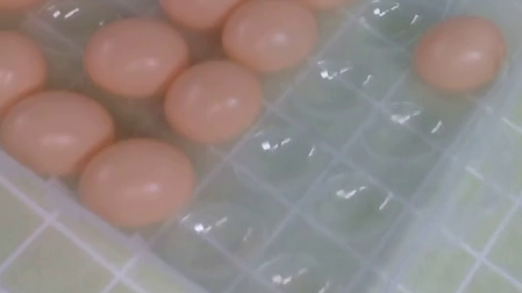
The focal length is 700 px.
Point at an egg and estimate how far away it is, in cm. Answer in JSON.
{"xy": [136, 183], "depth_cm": 34.1}
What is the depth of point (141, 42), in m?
0.377
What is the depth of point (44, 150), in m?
0.345
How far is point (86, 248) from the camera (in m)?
0.361
